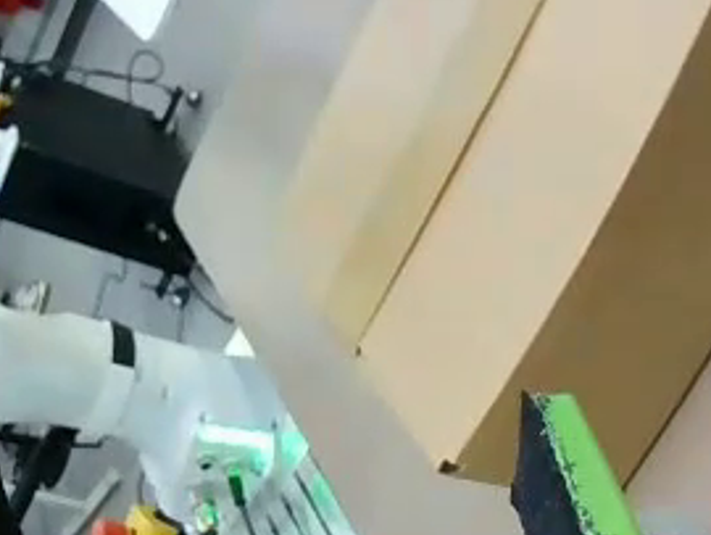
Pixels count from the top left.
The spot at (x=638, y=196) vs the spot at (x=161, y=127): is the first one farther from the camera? no
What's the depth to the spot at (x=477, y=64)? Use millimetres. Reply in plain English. Looking through the camera, the spot at (x=477, y=64) is about 457 mm away.
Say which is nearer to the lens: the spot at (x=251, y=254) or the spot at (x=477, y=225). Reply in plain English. Checking the spot at (x=251, y=254) against the spot at (x=477, y=225), the one with less depth is the spot at (x=477, y=225).
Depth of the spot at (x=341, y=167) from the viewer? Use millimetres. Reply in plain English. The picture puts the spot at (x=341, y=167) at a depth of 537 mm.
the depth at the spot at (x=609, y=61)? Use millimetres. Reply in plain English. The picture puts the spot at (x=609, y=61) at a depth of 376 mm.
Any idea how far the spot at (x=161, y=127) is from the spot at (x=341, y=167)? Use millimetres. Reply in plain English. The straight-line distance between the spot at (x=161, y=127) and the spot at (x=341, y=167) is 2944 mm.
